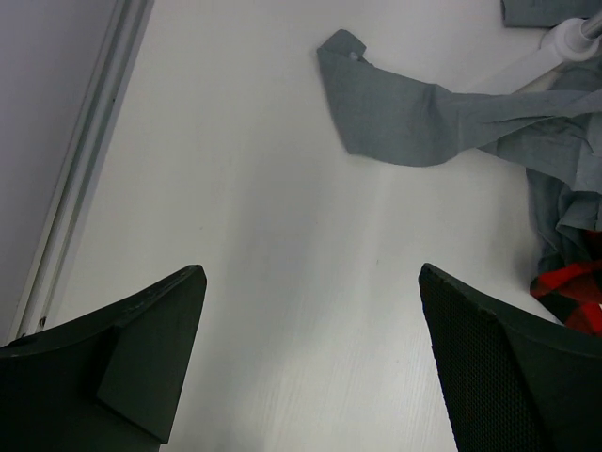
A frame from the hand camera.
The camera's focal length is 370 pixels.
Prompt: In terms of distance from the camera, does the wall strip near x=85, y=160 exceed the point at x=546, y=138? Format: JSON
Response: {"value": true}

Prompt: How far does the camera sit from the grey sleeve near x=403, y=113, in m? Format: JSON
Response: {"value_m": 0.451}

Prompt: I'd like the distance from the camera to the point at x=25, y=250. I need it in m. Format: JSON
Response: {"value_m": 0.440}

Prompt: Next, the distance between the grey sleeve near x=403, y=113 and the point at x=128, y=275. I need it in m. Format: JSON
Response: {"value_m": 0.384}

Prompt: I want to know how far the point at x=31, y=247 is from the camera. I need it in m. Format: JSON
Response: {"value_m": 0.445}

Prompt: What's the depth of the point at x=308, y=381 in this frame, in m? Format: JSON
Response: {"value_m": 0.424}

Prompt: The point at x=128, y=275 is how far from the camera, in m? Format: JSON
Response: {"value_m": 0.430}

